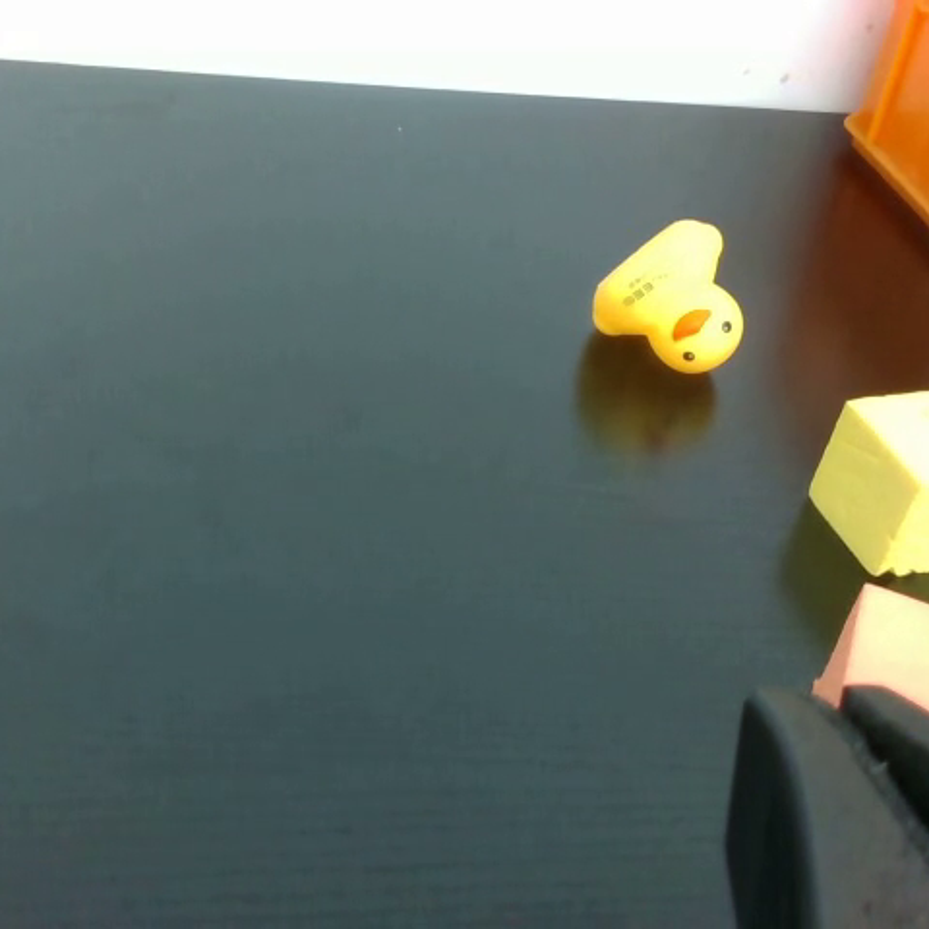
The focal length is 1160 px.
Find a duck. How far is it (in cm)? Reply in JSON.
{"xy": [670, 299], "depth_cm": 37.8}
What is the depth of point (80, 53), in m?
0.55
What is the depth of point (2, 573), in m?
0.30
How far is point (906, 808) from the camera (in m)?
0.09
